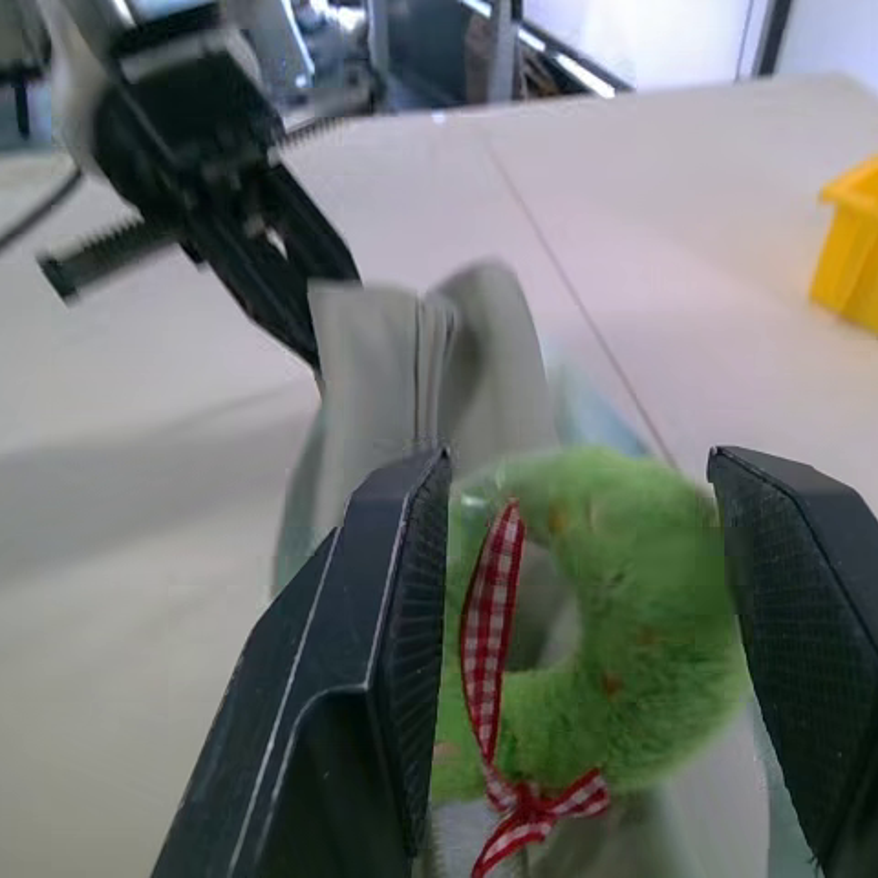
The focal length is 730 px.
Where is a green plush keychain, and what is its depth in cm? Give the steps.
Location: (655, 675)
Endpoints: (574, 449), (590, 768)
Apparent size = sqrt((590 - 574)^2 + (768 - 449)^2) = 319 px
Actual size: about 4.5 cm
Depth = focal length * actual size / apparent size = 730 * 4.5 / 319 = 10.3 cm
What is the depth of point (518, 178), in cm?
60.3
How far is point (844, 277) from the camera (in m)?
0.458
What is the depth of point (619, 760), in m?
0.099
